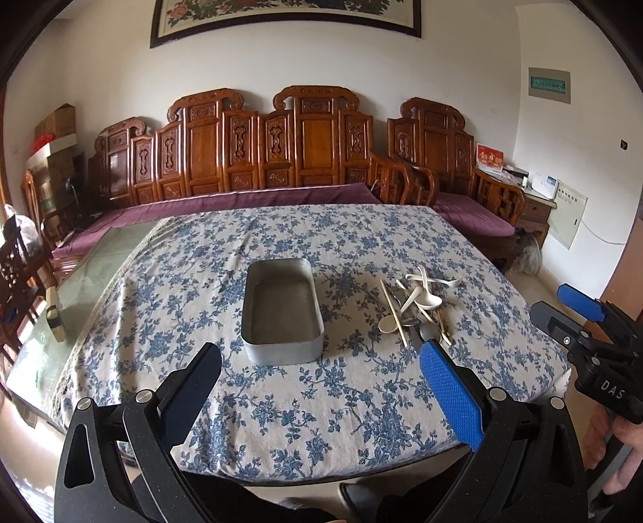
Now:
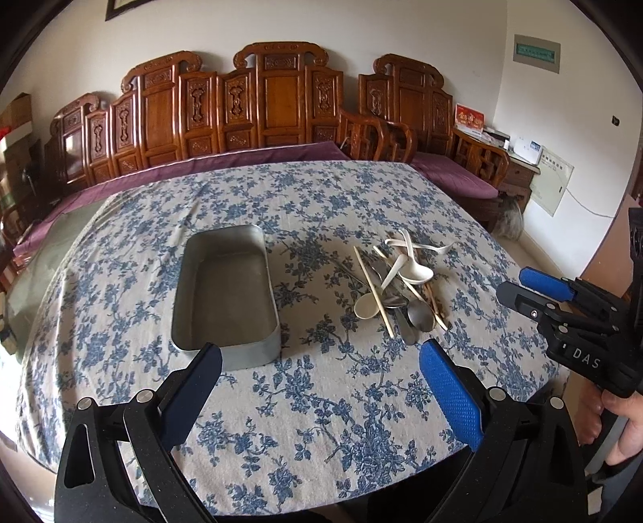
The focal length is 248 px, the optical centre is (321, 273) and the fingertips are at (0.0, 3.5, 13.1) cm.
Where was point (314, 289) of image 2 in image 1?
[348, 310]
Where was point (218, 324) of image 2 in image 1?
[272, 332]
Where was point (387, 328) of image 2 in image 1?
[403, 341]
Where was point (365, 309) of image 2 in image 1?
[387, 326]
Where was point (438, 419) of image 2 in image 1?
[440, 410]
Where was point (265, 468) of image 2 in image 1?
[304, 437]
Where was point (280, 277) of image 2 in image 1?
[322, 301]
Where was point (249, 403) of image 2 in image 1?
[296, 389]
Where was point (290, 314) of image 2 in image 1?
[329, 328]
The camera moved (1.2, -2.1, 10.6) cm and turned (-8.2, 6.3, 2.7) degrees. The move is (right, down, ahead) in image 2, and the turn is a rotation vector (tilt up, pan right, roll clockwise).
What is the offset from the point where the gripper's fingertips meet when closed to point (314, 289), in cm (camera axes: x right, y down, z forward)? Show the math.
Match in image 1: (348, 310)
Lens distortion: too large to triangulate
Estimated depth ≈ 35.7 cm
Right of the camera = (x − centre x) × depth / focal length = (314 − 321) × 35.7 / 248 = -1.0 cm
Down from the camera = (y − centre y) × depth / focal length = (289 − 273) × 35.7 / 248 = 2.3 cm
From the fingertips = (right, down, depth) − fingertips = (-1.0, 2.3, 35.7) − (0.0, 3.5, 13.1) = (-1.0, -1.2, 22.6) cm
Between the fingers? no
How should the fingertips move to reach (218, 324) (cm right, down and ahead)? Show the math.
Match in image 1: (272, 332)
Lens distortion: too large to triangulate
Estimated depth ≈ 30.2 cm
Right of the camera ≈ -13.6 cm
Down from the camera ≈ 6.6 cm
From the fingertips = (right, down, depth) − fingertips = (-13.6, 6.6, 30.2) − (0.0, 3.5, 13.1) = (-13.6, 3.1, 17.1) cm
Between the fingers? no
